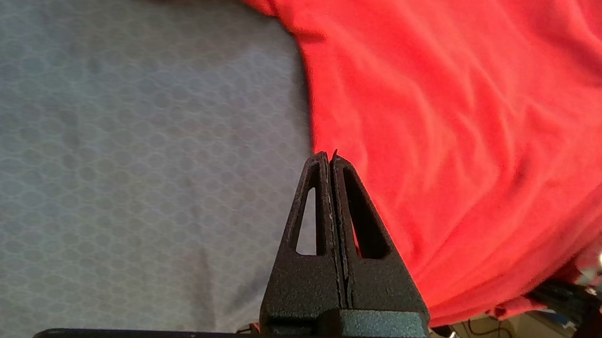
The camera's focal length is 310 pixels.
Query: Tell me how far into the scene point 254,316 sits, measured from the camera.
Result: About 0.195 metres
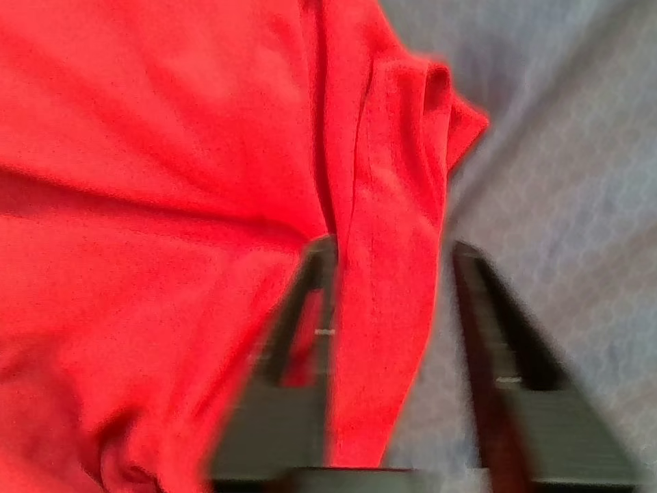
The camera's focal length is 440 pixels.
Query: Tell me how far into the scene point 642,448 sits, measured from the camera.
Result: About 0.167 metres
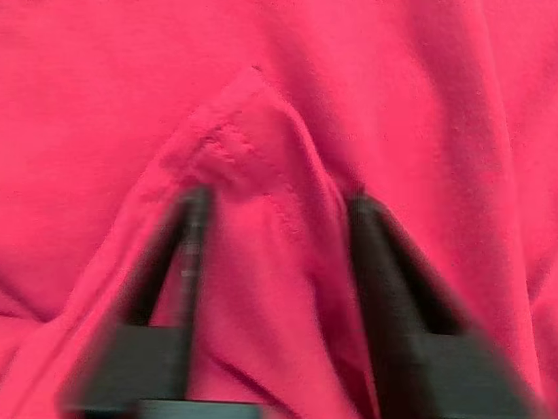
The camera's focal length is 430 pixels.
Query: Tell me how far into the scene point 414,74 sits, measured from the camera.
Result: About 0.122 metres
